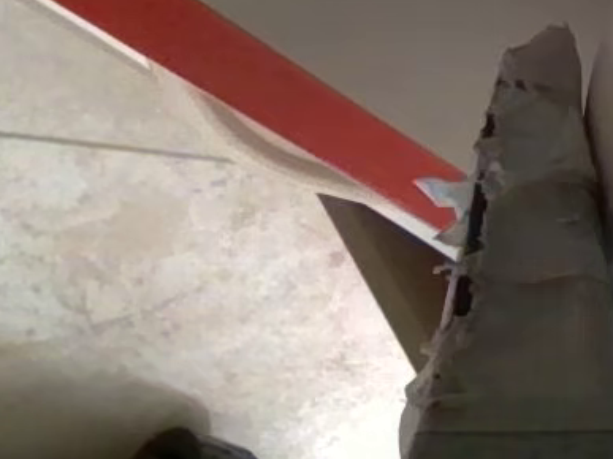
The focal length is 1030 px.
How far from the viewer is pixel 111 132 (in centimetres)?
67.8

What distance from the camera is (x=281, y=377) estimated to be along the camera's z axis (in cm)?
80.4

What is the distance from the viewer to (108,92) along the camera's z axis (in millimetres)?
666

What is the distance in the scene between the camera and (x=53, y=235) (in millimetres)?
703

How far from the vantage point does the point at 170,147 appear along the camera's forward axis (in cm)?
69.4

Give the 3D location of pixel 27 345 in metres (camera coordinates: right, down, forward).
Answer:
(-0.177, 0.074, 0.737)

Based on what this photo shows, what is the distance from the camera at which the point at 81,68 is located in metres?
0.65

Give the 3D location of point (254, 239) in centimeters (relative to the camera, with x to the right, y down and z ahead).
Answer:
(-3.3, 0.6, 74.3)

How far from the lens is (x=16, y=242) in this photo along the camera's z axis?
2.294 ft

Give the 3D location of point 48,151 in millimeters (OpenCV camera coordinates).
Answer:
(-154, -50, 674)

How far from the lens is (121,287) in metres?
0.73

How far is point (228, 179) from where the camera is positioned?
71.8 centimetres
